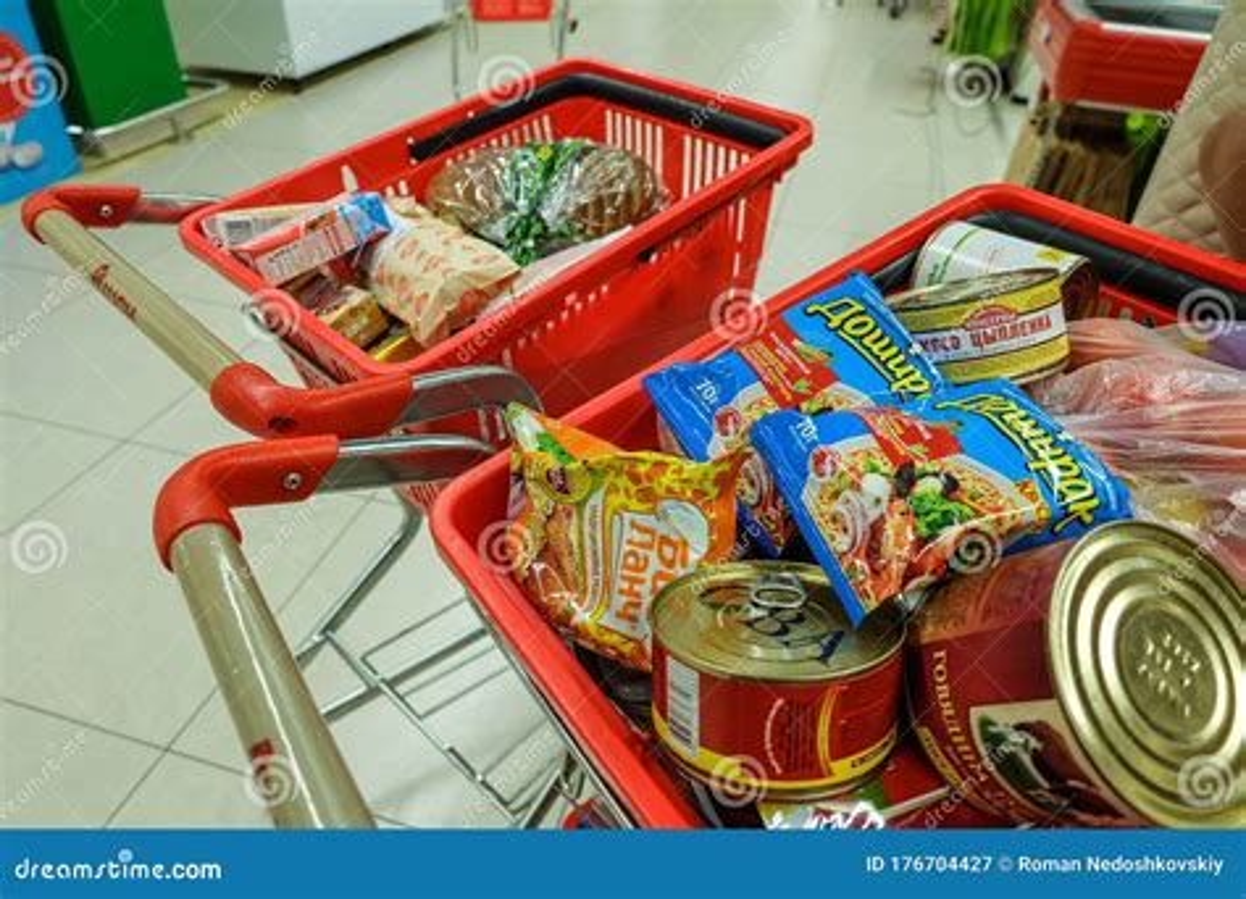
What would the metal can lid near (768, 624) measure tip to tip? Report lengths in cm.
10.5 cm
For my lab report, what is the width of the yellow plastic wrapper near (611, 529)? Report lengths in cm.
10.6 cm
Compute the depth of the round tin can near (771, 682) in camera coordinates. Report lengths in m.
0.480 m
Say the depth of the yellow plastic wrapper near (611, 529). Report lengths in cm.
58.0 cm
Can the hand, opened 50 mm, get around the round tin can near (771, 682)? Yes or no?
no
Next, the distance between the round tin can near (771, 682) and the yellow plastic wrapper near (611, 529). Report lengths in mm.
129 mm
